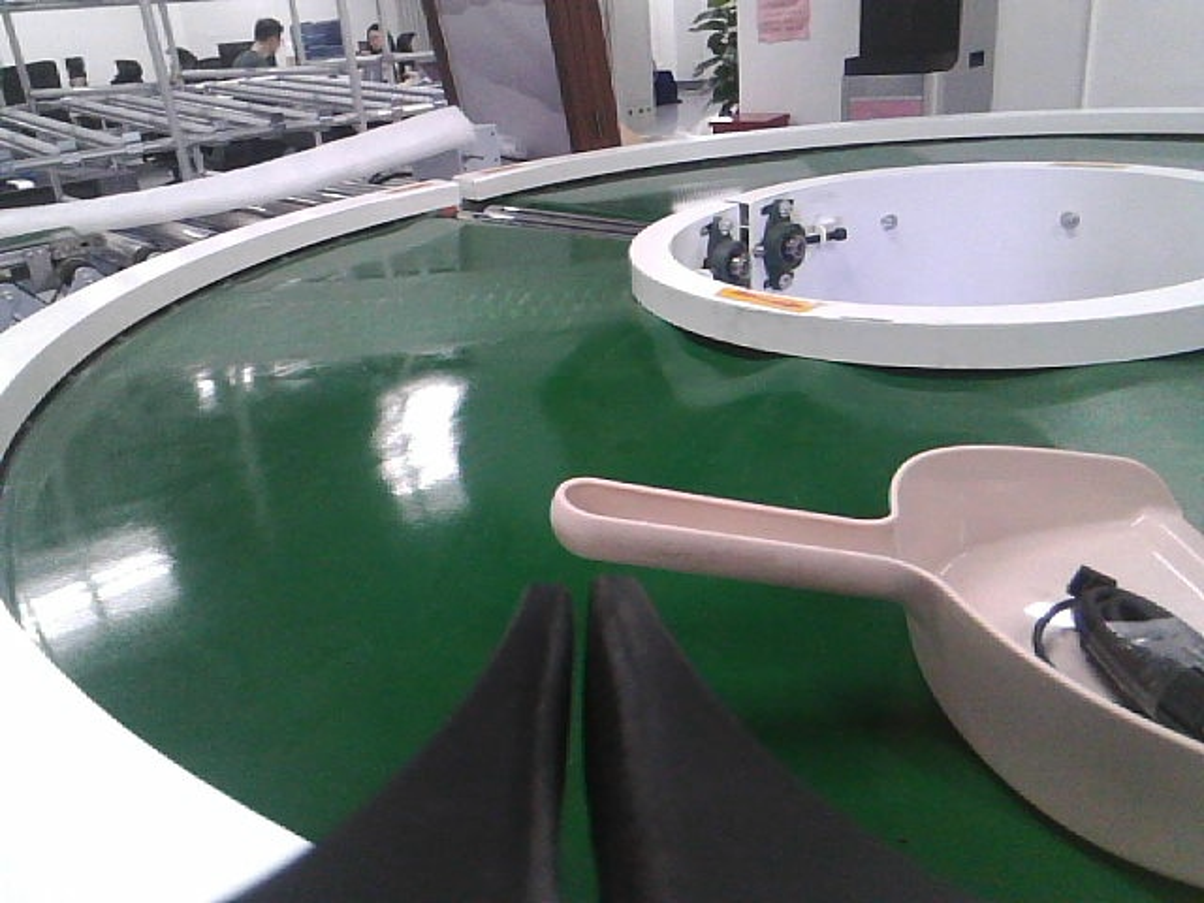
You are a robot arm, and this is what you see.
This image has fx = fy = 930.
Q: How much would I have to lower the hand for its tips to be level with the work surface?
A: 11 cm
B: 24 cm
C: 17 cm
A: C
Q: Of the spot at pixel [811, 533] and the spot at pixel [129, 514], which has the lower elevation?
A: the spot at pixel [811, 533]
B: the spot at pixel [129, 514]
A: B
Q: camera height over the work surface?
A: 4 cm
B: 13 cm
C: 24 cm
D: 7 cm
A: C
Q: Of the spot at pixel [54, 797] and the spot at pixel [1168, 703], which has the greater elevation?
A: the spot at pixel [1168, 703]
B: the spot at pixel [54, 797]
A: B
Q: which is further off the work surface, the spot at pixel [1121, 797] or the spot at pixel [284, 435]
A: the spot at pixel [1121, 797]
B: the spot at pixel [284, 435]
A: A
